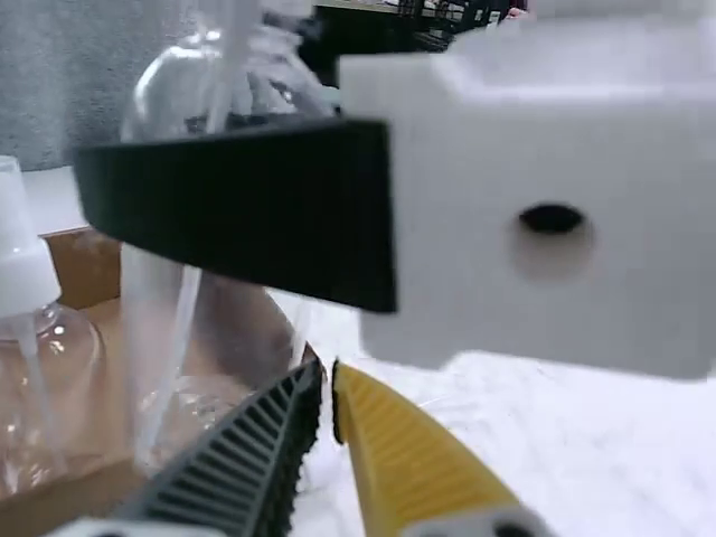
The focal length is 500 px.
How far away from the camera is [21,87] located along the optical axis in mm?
413

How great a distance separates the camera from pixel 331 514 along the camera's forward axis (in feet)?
0.719

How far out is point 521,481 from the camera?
0.245m

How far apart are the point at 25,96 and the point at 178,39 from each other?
0.488 ft

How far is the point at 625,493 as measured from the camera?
0.816 feet

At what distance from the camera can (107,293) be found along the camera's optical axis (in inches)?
12.52

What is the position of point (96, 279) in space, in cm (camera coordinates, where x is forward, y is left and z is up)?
(31.1, 16.2, -0.6)

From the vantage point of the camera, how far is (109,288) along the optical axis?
31.8 cm

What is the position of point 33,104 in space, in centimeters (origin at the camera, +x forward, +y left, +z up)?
(42.2, 27.4, 13.8)

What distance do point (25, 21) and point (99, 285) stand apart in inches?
9.62

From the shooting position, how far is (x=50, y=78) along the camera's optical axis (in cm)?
42.5

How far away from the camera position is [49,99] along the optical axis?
0.430 meters

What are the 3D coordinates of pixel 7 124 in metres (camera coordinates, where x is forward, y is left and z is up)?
(0.414, 0.290, 0.119)

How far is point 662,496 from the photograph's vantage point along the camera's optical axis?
25.3cm
